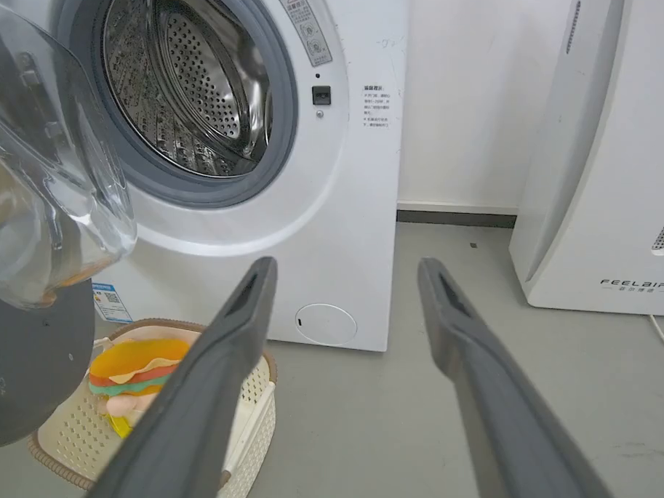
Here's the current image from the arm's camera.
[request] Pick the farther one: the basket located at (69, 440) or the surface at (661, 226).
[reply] The surface at (661, 226).
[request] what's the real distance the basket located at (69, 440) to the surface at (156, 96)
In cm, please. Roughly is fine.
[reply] 68 cm.
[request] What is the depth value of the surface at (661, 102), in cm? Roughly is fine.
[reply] 48 cm.
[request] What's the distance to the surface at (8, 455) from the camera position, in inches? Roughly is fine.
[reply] 23 in.
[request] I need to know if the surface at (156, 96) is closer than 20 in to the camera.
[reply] No.
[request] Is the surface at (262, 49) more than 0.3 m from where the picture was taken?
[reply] Yes.
